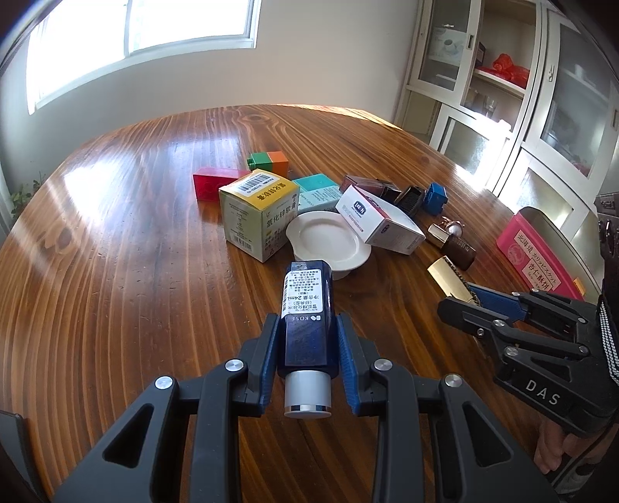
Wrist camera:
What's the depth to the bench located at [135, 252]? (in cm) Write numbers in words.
seventeen centimetres
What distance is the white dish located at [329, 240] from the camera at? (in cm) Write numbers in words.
eighteen centimetres
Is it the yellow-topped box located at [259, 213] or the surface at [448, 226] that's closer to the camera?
the yellow-topped box located at [259, 213]
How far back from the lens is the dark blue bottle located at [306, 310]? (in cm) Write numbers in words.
eleven centimetres
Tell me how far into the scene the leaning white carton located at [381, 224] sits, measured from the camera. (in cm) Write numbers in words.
sixteen centimetres
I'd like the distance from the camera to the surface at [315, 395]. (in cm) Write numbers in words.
nine centimetres
